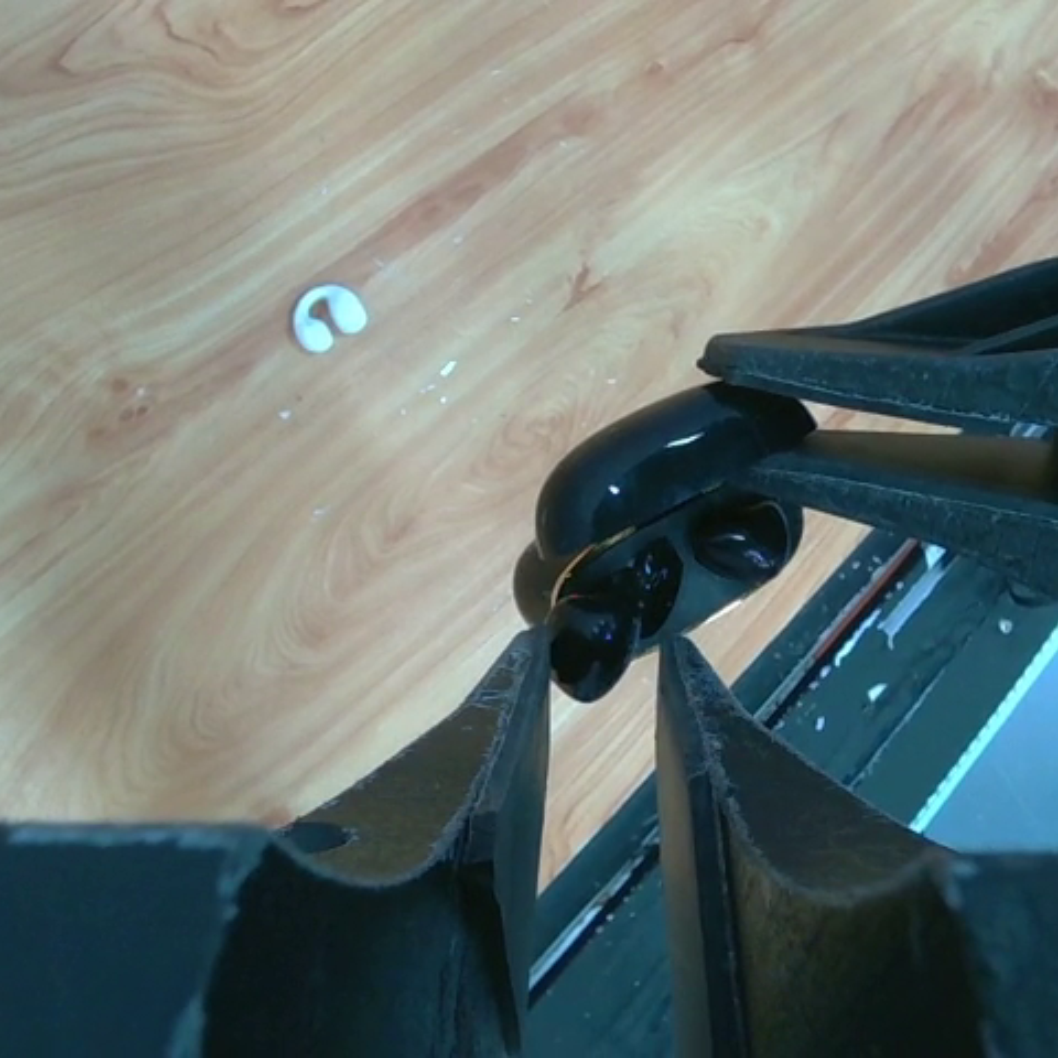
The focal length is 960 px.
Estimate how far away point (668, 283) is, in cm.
45.5
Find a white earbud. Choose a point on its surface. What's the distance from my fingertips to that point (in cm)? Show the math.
Where the fingertips would meet: at (603, 650), depth ≈ 14.9 cm
White earbud: at (331, 296), depth ≈ 36.9 cm
Ahead = object depth - fingertip depth = 36.9 - 14.9 = 22.0 cm
Right of the fingertips ≈ -10.7 cm
Down from the fingertips ≈ -11.1 cm
Straight-line distance = √(ahead² + right² + down²) = √(22.0² + (-10.7)² + (-11.1)²) = 26.9 cm
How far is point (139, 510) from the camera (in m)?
0.35
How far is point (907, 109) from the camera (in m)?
0.53
